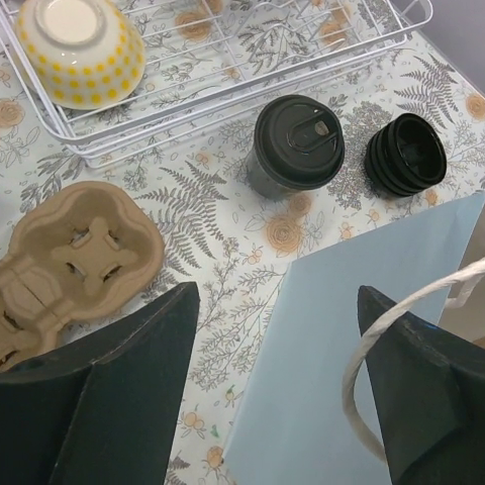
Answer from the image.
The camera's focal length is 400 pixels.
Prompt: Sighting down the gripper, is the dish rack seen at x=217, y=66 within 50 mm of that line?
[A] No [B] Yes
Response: [A] No

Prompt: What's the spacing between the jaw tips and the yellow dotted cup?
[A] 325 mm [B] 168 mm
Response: [A] 325 mm

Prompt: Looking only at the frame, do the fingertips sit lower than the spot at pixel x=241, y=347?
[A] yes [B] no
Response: [B] no

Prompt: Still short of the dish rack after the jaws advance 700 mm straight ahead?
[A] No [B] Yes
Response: [A] No

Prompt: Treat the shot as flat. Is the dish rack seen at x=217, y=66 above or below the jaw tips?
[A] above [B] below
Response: [A] above

